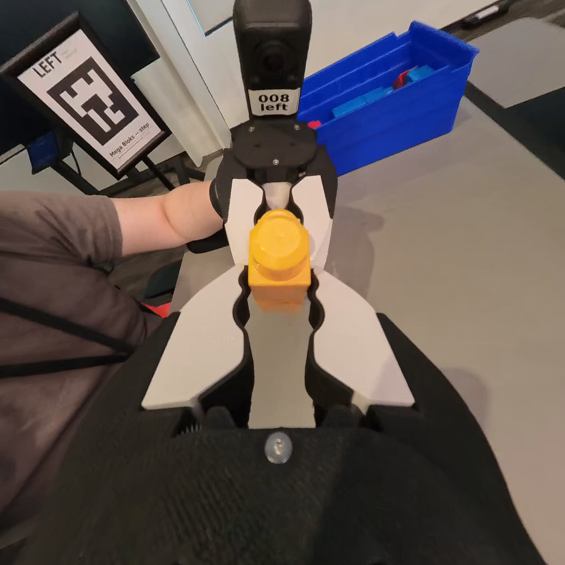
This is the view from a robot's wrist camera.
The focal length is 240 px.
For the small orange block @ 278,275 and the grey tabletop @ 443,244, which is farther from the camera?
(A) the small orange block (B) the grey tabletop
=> B
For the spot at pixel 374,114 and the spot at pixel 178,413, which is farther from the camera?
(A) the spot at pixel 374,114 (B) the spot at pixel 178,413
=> A
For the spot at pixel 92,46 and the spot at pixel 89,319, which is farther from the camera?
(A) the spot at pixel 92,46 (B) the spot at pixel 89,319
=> A
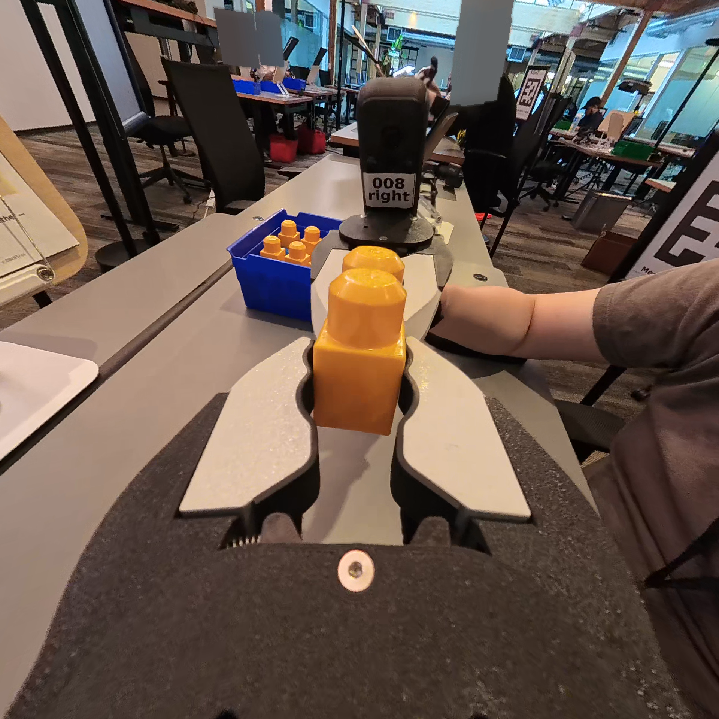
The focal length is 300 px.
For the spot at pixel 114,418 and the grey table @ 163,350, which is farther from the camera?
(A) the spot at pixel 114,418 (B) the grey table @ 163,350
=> B
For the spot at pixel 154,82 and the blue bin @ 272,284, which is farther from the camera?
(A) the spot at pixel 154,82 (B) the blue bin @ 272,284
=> A
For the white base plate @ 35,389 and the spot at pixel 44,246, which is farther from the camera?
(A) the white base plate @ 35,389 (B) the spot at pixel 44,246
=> A
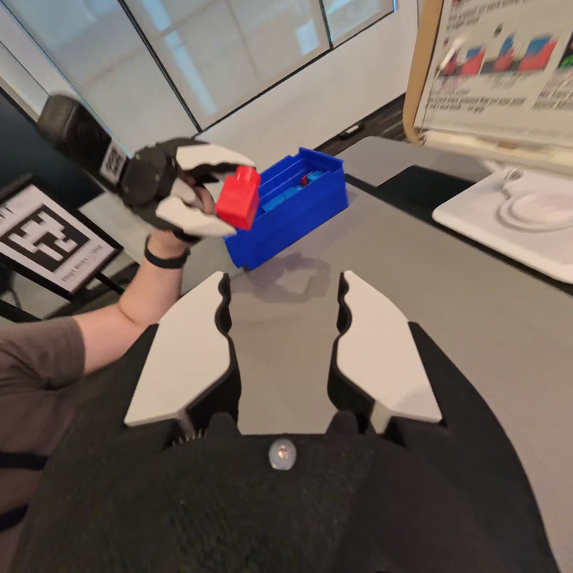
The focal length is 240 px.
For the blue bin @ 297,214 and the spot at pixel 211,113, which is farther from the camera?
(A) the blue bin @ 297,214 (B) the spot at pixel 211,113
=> B
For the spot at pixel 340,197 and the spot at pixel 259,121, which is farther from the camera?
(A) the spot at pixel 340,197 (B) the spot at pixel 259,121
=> B
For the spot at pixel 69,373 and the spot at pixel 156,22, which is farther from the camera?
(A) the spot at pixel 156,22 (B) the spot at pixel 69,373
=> A
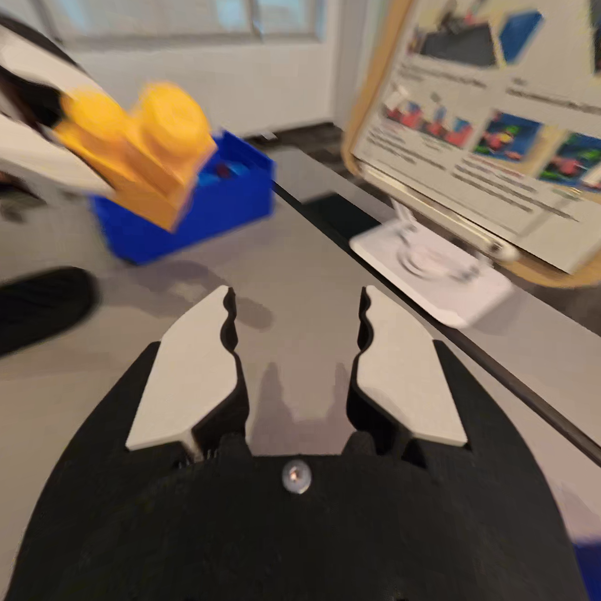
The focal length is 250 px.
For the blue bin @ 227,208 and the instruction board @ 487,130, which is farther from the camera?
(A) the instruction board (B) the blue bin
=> B
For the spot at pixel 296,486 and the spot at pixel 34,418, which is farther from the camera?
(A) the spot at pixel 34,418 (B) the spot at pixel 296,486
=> A
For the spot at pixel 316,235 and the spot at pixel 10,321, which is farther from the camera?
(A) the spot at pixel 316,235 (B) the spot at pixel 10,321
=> A
